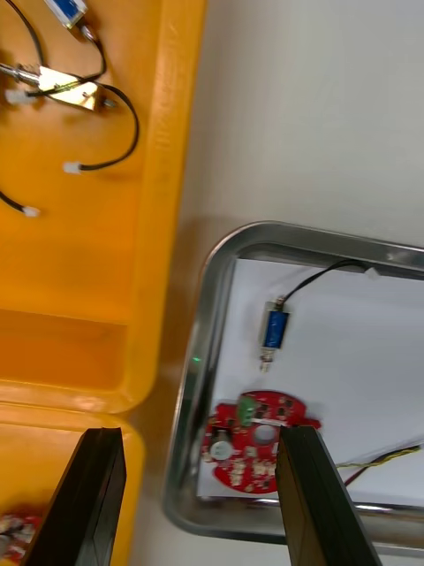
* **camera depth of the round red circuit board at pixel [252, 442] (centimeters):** 27.1
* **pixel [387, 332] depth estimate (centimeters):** 25.2
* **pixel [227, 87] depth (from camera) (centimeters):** 19.9
